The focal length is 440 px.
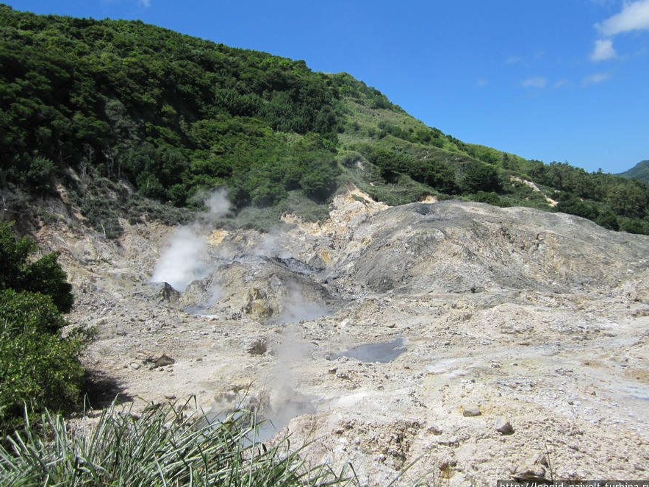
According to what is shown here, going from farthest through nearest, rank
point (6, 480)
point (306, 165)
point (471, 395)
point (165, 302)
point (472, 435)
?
point (306, 165) > point (165, 302) > point (471, 395) > point (472, 435) > point (6, 480)

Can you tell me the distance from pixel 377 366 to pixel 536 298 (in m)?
8.82

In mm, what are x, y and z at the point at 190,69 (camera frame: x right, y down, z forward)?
(-13224, -17188, 43277)

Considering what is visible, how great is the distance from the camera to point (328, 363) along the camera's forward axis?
443 inches

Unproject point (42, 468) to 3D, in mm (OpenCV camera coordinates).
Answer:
(-2161, 1729, 3353)

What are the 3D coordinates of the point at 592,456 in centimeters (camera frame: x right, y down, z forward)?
(357, 284, 579)

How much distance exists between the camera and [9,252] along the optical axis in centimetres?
1083

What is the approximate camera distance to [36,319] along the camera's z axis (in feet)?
29.1

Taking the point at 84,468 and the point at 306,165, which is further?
the point at 306,165

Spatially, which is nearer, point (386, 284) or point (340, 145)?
point (386, 284)

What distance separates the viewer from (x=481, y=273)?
19453 mm

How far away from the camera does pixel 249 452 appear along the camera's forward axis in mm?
5335

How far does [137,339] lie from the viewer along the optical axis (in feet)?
44.4

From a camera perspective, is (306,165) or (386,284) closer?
(386,284)

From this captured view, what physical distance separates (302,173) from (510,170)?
2652 cm

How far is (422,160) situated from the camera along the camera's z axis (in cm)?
4463

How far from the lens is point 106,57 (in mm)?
35168

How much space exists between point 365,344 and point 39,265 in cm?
941

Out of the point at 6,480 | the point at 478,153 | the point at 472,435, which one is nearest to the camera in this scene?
the point at 6,480

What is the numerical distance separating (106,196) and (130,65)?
14.1 metres

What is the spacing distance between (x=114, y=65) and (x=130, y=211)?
13.1 m

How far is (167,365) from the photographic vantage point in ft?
37.2

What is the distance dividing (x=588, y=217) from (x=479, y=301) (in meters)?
25.9
